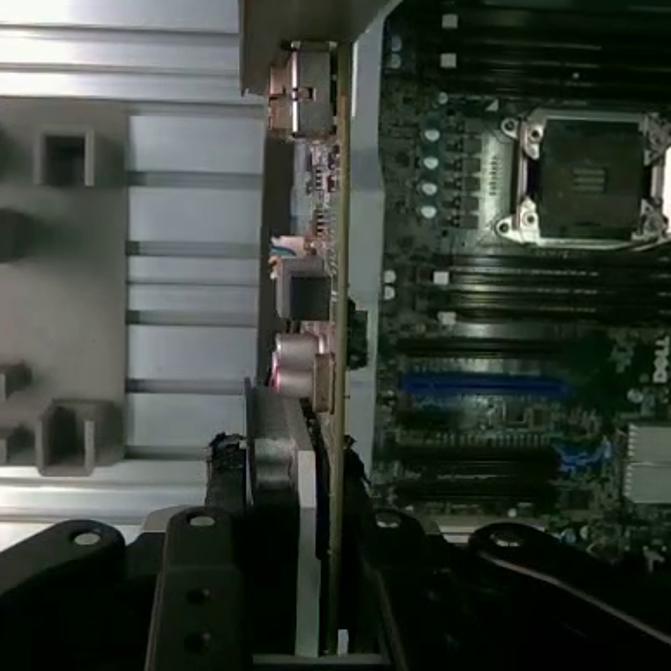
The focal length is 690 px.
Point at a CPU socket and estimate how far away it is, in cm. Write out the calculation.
Pixel: (586, 163)
Opposite edges: (516, 175), (660, 183)
Apparent span = √((660 − 516)² + (183 − 175)²) = 144 px
Actual span ≈ 8.0 cm
Distance from the camera = focal length × actual span ÷ apparent span = 690 × 8.0 ÷ 144 = 38.3 cm
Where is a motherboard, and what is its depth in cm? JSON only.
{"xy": [593, 311], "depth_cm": 37.9}
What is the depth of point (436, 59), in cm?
36.6
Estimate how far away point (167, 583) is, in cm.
8.6
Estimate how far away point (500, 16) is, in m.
0.365
